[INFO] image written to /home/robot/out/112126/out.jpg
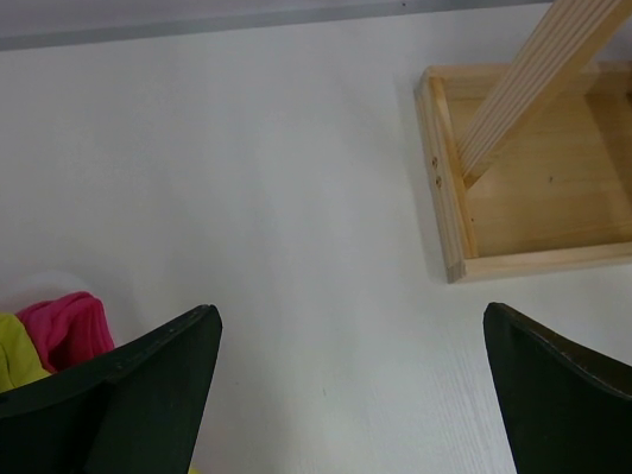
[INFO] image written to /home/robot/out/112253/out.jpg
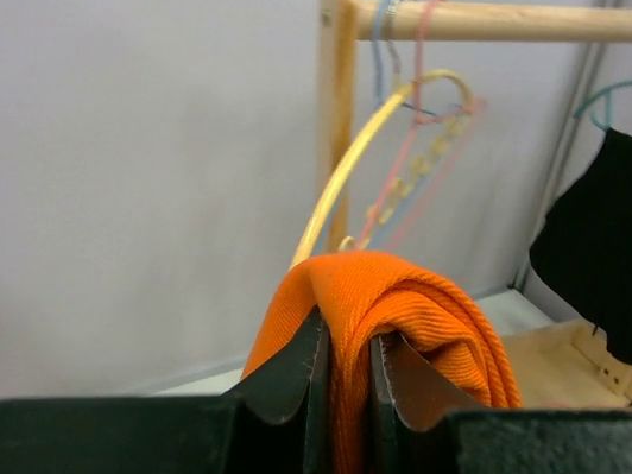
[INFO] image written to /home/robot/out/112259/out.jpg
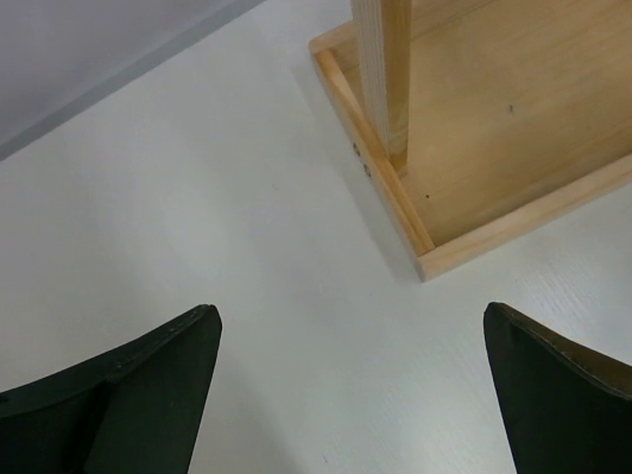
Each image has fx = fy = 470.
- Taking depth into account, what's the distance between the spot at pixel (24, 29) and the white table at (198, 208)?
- Around 0.217 metres, point to point.
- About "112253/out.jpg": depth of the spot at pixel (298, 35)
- It's about 0.589 metres away.
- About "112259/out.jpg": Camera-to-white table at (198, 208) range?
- The white table at (198, 208) sits about 0.460 metres away.
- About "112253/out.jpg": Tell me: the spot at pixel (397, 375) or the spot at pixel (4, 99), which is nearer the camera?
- Going with the spot at pixel (397, 375).
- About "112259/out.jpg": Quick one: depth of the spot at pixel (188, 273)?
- It's 0.446 metres away.
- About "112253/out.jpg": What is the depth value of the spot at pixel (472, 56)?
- Roughly 0.697 metres.
